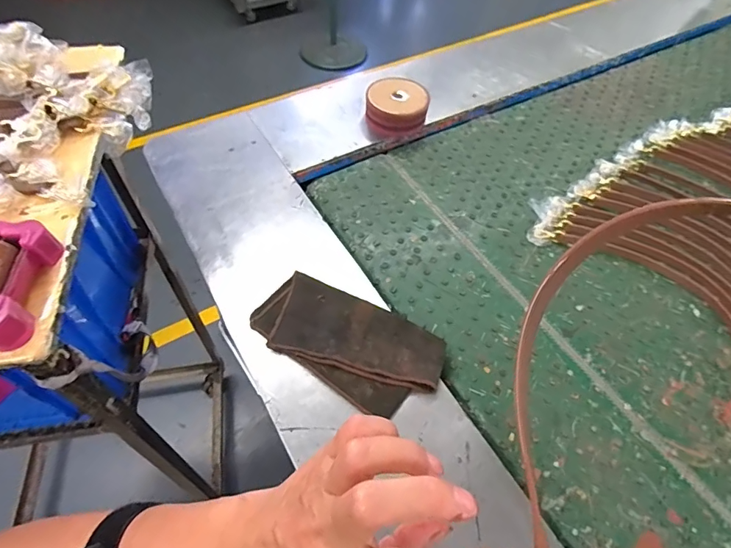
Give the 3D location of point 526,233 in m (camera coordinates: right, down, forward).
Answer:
(0.272, -0.068, 0.748)

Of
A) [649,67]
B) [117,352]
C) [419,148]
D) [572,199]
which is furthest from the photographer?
[649,67]

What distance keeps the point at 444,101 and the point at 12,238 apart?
0.803 meters

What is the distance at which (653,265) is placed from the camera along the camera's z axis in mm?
734

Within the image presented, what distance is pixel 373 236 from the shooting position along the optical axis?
74.3 centimetres

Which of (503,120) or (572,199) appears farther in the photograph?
(503,120)

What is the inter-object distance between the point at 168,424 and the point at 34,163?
42.59 inches

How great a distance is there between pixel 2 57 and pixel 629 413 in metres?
0.870

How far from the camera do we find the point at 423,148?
0.868 metres

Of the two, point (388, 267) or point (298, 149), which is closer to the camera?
point (388, 267)

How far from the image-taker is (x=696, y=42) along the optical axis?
115.9 cm

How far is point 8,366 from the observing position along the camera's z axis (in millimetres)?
349

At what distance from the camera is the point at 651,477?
543 millimetres

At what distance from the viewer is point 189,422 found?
1362 mm

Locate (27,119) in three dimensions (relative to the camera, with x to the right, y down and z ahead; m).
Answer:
(-0.352, -0.161, 0.461)

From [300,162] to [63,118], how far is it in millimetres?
396

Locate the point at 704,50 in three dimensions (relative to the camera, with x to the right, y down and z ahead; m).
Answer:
(0.873, -0.577, 1.142)

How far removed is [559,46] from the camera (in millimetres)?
1077

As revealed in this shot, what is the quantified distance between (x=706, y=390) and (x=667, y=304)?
0.137 m

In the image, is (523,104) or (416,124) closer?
(416,124)

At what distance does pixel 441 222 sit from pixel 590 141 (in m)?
0.404

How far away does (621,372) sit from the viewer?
0.622 metres

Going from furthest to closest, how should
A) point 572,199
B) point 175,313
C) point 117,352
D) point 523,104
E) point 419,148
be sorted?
point 175,313
point 523,104
point 419,148
point 572,199
point 117,352
